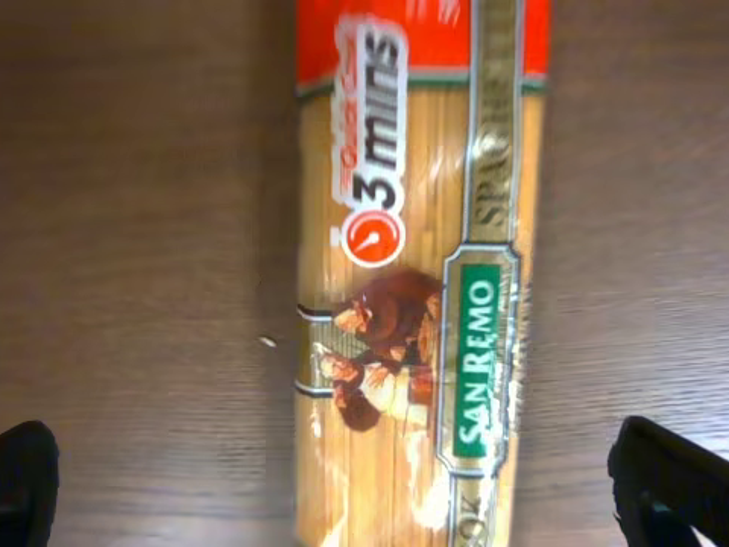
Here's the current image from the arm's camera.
The scene depth at the surface at (x=152, y=29) is 18.6 cm.
The scene depth at the surface at (x=413, y=373) is 17.0 cm.
The scene depth at the surface at (x=687, y=46) is 18.2 cm.
The scene depth at the surface at (x=337, y=256) is 16.4 cm.
The scene depth at the surface at (x=225, y=189) is 19.4 cm.
The scene depth at the surface at (x=169, y=447) is 21.1 cm.
The distance between the lens and the surface at (x=401, y=447) is 17.4 cm.
Between the surface at (x=413, y=373) and the surface at (x=401, y=447), the distance is 2.8 cm.
